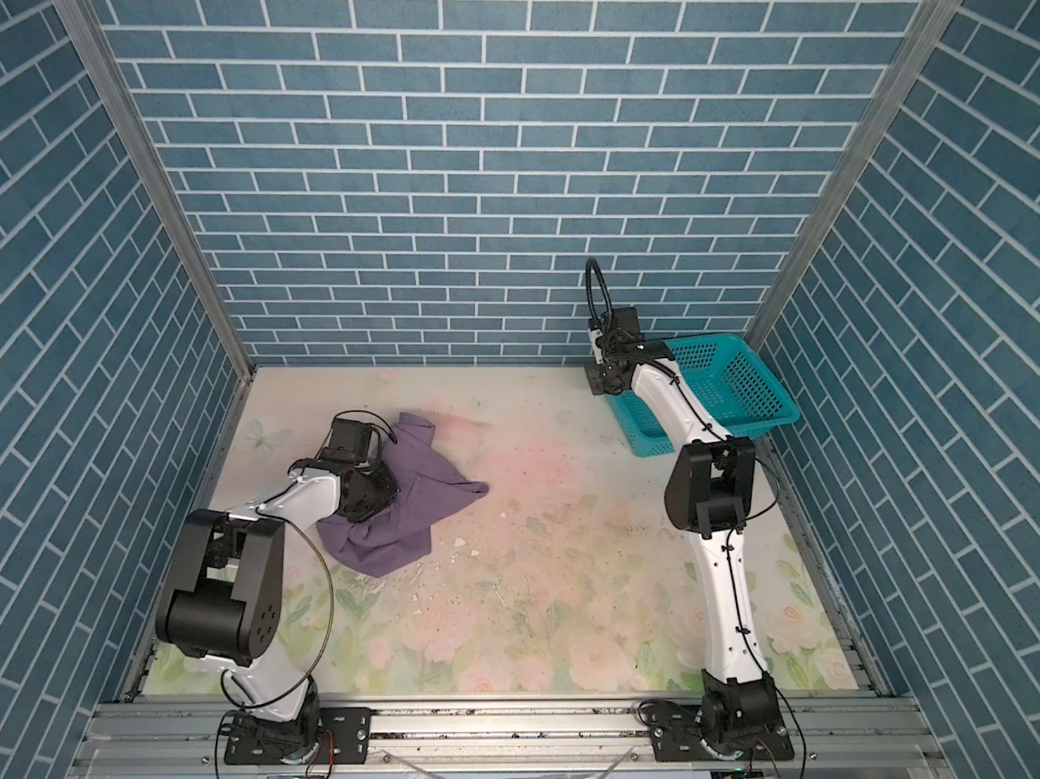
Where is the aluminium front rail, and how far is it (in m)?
(905, 735), 0.774 m
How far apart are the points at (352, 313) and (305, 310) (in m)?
0.103
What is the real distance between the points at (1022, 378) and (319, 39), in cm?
102.9
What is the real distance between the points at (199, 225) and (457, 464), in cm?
67.7
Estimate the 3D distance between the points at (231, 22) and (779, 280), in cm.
107.6
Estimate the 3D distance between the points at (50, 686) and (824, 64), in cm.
142.0
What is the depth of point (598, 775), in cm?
72.5
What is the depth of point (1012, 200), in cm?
63.4
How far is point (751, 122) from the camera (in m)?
0.851
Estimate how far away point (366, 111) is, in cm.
83.0
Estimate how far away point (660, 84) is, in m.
0.803
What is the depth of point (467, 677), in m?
0.807
